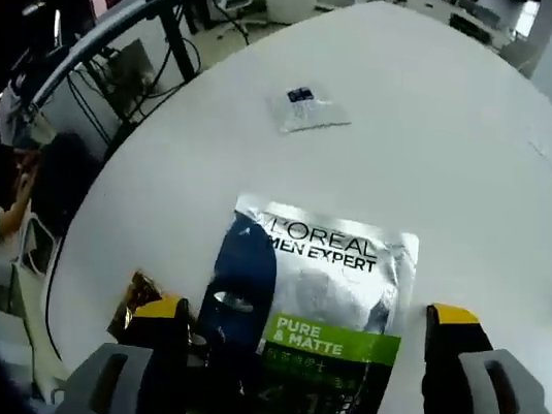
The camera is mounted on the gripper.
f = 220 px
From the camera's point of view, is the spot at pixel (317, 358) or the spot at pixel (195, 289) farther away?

My answer is the spot at pixel (195, 289).

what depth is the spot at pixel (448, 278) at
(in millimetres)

That's 103 millimetres.

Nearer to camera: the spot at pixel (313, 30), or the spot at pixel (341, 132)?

The spot at pixel (341, 132) is in front.

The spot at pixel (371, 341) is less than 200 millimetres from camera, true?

yes

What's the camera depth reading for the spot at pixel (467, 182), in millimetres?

It's 129 millimetres away.

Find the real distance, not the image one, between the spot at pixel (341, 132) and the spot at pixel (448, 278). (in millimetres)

135 millimetres or so.

